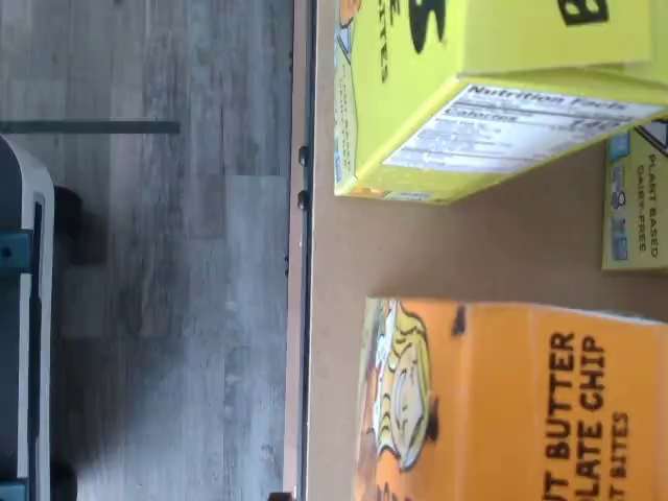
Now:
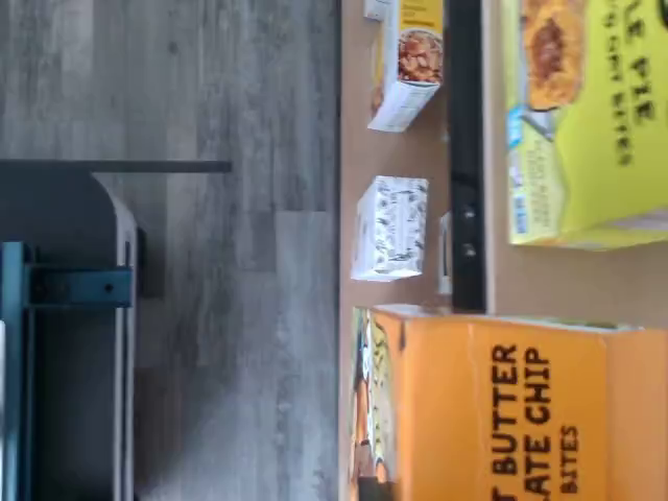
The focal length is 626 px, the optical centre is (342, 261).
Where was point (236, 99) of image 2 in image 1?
[184, 55]
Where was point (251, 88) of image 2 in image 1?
[200, 43]
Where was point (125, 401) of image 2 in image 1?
[36, 371]
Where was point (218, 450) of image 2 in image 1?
[163, 423]
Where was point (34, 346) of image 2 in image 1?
out of view
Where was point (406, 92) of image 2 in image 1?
hidden
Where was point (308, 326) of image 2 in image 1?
[259, 296]
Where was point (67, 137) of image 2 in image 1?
[5, 95]
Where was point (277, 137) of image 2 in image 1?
[228, 96]
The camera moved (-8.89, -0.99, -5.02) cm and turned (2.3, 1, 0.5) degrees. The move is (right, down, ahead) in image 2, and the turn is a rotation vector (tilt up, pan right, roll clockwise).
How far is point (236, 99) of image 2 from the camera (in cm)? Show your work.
In image 1: (184, 55)
Lens distortion: small
Without the rotation = (184, 55) rotated by (-2.3, -1, -0.5) degrees = (173, 83)
Shift in x = 173 - 236 = -63 px
Pixels from centre = 173 - 342 = -169 px
Depth = (focal length · move right - pixels from centre · move ahead) / shift = (626 · (-8.89) - (-169) · (-5.02)) / (-63) = (-5565.14 - 848.38) / (-63) = -6413.52 / (-63) = 101.8 cm
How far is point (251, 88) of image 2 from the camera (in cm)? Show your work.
In image 1: (200, 43)
Lens distortion: small
Without the rotation = (200, 43) rotated by (-2.3, -1, -0.5) degrees = (189, 71)
Shift in x = 189 - 251 = -62 px
Pixels from centre = 189 - 342 = -153 px
Depth = (focal length · move right - pixels from centre · move ahead) / shift = (626 · (-8.89) - (-153) · (-5.02)) / (-62) = (-5565.14 - 768.06) / (-62) = -6333.2 / (-62) = 102.1 cm
